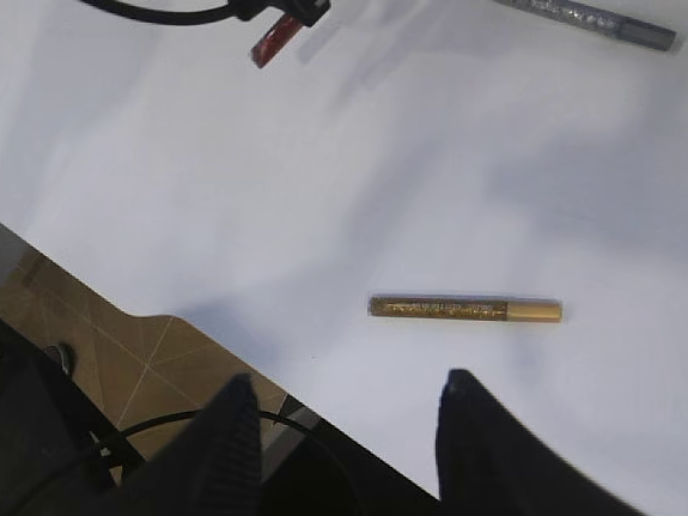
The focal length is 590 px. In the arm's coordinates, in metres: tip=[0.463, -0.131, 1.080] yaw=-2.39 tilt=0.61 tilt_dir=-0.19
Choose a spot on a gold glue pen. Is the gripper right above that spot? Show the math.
Gold glue pen: at (384, 305)
Where the gripper would land: (501, 322)
Error right in the image ≈ -0.082 m
Error up in the image ≈ 0.011 m
Image right, in the arm's axes = (cos(yaw), sin(yaw)) = (cos(-2.39), sin(-2.39)) = (-0.731, -0.683)
Image up, in the arm's axes = (-sin(yaw), cos(yaw)) = (0.683, -0.731)
Move = error right × image right + error up × image up = -0.082 × (-0.731, -0.683) + 0.011 × (0.683, -0.731) = (0.067, 0.048) m
New position = tip + move = (0.463, -0.131) + (0.067, 0.048) = (0.530, -0.083) m
Distance to move = √(0.067² + 0.048²) = 0.082 m
Lined up (within 0.02 m)? 0.082 ≥ 0.02, so no
